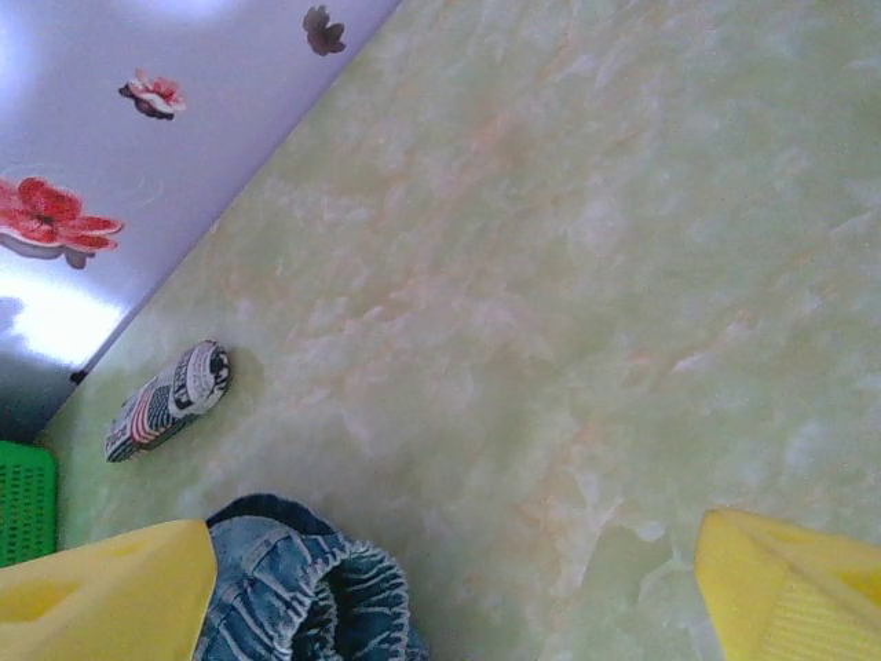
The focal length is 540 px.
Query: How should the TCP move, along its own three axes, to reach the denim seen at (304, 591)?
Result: left: 6.2 centimetres / down: 12.7 centimetres / forward: 9.4 centimetres
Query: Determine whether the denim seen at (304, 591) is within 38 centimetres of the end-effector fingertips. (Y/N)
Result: Y
